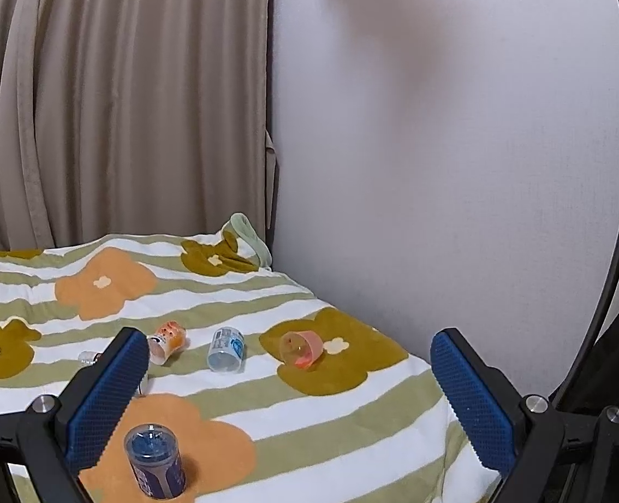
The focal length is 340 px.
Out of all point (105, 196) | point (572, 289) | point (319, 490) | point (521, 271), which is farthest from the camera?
point (105, 196)

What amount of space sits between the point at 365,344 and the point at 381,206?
1.190ft

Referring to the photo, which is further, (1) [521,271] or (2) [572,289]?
(1) [521,271]

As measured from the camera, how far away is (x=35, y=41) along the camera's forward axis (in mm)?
639

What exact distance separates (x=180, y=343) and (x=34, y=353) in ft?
1.055

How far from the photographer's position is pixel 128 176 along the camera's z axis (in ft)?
3.237

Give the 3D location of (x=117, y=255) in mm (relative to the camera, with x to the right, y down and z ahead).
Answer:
(-529, 17, 824)

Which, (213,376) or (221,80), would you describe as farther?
(221,80)

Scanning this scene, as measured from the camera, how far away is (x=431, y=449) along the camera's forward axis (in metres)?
0.380

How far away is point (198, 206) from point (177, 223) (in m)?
0.102

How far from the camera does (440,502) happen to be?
0.954 feet

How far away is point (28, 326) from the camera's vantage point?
21.55 inches

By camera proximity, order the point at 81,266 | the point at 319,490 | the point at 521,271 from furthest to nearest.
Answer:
the point at 81,266 → the point at 521,271 → the point at 319,490

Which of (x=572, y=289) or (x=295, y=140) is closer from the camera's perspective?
(x=572, y=289)

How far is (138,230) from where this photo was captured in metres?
1.058

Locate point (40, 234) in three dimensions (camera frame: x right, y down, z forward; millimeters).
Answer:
(-875, -42, 840)

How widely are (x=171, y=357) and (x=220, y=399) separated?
15.8 cm

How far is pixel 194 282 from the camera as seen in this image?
2.712ft

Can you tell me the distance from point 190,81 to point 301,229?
0.651 metres

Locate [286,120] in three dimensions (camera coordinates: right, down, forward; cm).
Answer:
(-7.5, -45.4, 111.1)

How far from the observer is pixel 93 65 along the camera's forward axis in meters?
0.821

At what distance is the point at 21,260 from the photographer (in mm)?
725

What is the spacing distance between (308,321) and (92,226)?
80.4cm
